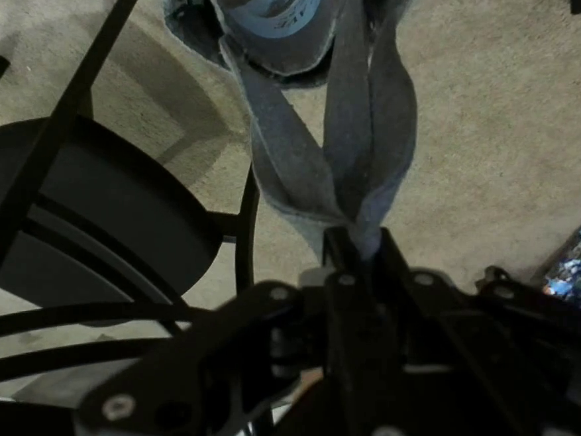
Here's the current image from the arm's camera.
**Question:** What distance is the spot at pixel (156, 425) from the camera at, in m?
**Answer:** About 0.084 m from the camera.

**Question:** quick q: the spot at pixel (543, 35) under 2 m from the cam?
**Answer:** Yes.

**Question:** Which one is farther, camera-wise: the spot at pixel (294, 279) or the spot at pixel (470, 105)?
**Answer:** The spot at pixel (294, 279) is further.

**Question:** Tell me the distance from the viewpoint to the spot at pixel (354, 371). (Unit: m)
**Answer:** Its depth is about 0.087 m.

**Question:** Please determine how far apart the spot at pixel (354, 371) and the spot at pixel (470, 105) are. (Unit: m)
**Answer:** Estimated: 1.157 m.

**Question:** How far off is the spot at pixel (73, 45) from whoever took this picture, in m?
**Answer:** 1.025 m.

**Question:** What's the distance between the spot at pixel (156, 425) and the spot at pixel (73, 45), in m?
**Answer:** Close to 1.117 m.

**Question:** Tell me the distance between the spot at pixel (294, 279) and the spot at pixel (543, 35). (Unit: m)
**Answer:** They're about 1.054 m apart.

